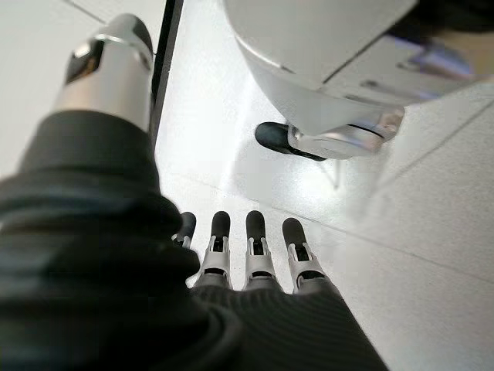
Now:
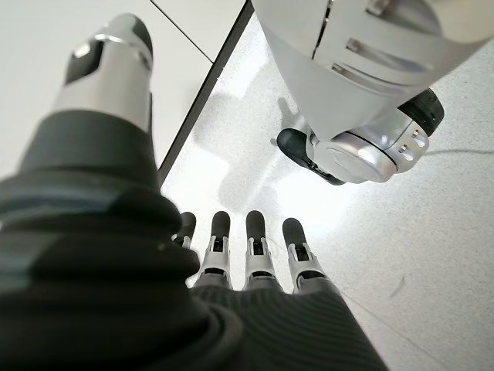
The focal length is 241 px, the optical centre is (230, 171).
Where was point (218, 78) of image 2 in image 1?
[171, 63]
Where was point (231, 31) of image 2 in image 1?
[169, 15]
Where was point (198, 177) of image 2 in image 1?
[180, 159]
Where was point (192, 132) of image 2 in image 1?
[163, 120]
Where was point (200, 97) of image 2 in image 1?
[160, 83]
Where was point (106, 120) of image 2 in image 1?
on the gripper
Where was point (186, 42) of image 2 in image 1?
hidden
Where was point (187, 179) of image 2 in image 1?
[171, 165]
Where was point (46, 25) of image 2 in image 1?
out of view
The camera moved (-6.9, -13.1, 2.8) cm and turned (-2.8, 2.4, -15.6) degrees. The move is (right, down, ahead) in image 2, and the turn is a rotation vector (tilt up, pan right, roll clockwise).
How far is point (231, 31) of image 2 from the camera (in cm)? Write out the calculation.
Same point in image 1: (169, 15)
Lens distortion: too large to triangulate
Depth by eye ≈ 58.9 cm
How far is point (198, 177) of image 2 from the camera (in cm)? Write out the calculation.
Same point in image 1: (180, 159)
Lens distortion: small
Corrected for the turn = (180, 159) rotated by (2.8, -2.4, 15.6) degrees = (176, 133)
Disparity in y = 133 − 177 = -44 px
Pixels from centre = 133 − 171 = -38 px
Depth = (focal length × move down − pixels from centre × move ahead) / disparity = (241 × (-13.1) − (-38) × 2.8) / (-44) = (-3157.1 − (-106.4)) / (-44) = -3050.7 / (-44) = 69.3 cm
